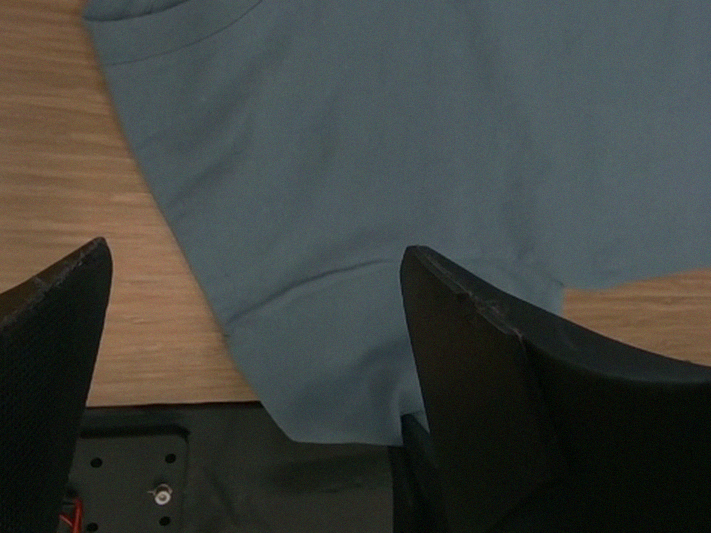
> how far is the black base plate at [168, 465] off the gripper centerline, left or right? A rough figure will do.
Probably 2 inches to the left.
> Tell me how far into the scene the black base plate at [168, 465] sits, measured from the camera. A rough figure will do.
Looks like 13 inches.
